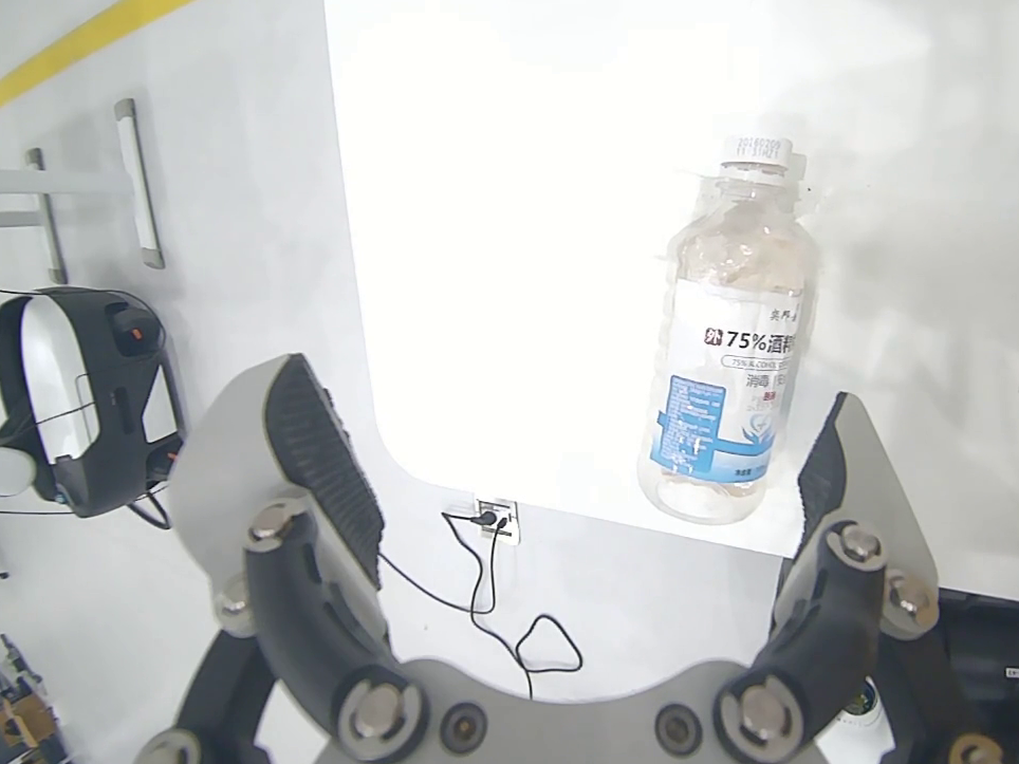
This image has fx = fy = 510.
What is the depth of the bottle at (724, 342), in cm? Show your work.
Real size ≈ 17.7 cm
Opposite edges: (689, 520), (765, 138)
Size in pixels = √((765 − 689)² + (520 − 138)²) = 389 px
Depth = focal length × real size ÷ size in pixels = 510 × 17.7 ÷ 389 = 23.2 cm
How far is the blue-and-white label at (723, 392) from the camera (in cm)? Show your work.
Real size ≈ 8.7 cm
Opposite edges: (710, 481), (739, 292)
Size in pixels = √((739 − 710)² + (481 − 292)²) = 191 px
Depth = focal length × real size ÷ size in pixels = 510 × 8.7 ÷ 191 = 23.2 cm
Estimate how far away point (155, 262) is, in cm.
145.9
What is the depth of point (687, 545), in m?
0.981
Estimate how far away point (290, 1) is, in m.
1.079
